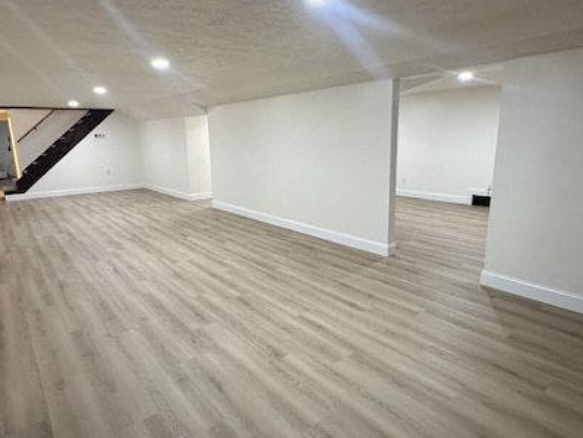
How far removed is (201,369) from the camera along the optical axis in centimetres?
219

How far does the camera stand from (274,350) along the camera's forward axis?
2382mm

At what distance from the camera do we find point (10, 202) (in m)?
7.93

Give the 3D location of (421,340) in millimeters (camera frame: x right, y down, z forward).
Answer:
(893, 842, 2503)

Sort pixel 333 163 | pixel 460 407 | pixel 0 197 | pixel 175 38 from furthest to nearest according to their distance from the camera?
pixel 0 197, pixel 333 163, pixel 175 38, pixel 460 407

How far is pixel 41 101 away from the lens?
6842 millimetres

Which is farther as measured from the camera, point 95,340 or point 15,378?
point 95,340

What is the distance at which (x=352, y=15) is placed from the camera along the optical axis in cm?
228

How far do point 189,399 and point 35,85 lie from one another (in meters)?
5.36

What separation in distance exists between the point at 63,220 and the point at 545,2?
7.01 metres

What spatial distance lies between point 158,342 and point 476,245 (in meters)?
3.88

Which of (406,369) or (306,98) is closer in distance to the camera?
(406,369)

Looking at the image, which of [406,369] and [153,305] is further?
[153,305]

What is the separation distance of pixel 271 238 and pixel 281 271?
132 centimetres

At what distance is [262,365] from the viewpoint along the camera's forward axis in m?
2.23

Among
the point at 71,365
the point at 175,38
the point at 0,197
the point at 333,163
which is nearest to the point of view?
the point at 71,365

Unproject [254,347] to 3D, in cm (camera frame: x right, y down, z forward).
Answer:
(-25, 87, 242)

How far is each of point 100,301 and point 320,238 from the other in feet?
9.27

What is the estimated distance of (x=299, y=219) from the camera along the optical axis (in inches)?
208

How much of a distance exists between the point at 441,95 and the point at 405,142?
3.58 ft

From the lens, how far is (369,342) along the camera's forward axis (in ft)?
8.14

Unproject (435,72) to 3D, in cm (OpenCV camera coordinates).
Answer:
(146, -149, 369)

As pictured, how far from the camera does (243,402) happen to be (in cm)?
192
